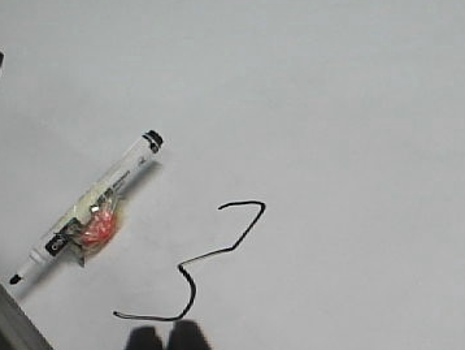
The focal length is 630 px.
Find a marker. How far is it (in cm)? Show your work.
Pixel: (131, 163)
Edge pixels: (13, 283), (159, 135)
Span in the image = sqrt((159 - 13)^2 + (283 - 135)^2) = 208 px
Physical span ≈ 13.6 cm
Depth = focal length * physical span / span in the image = 630 * 13.6 / 208 = 41.2 cm
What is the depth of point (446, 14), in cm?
41.0
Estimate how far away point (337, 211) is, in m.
0.357
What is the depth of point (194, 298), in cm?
36.2
